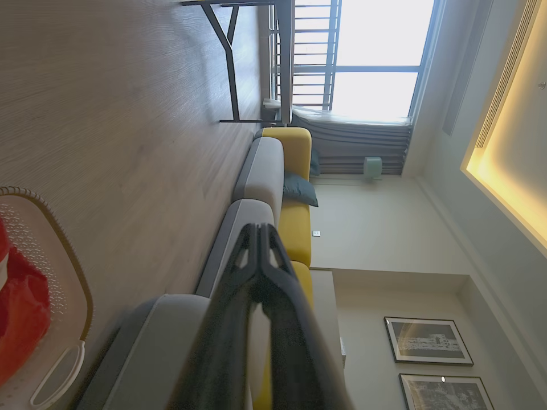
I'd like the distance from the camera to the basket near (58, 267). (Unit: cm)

43.9

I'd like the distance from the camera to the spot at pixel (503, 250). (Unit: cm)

230.8

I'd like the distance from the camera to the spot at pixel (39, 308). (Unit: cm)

43.7

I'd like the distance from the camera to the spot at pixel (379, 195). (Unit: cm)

355.7

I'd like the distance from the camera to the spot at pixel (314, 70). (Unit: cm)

348.4

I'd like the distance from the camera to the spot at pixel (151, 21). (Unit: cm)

91.0

